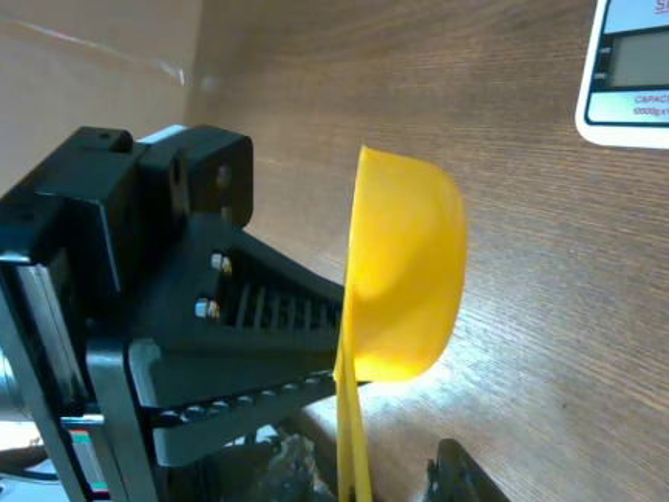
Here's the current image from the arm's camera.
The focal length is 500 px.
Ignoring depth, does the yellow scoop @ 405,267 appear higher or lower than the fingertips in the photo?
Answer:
higher
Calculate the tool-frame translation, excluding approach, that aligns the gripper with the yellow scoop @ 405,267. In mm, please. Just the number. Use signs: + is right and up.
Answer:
(7, 22)
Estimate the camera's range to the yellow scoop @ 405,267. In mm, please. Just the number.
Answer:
122
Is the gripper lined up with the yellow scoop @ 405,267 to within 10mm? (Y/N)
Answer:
N
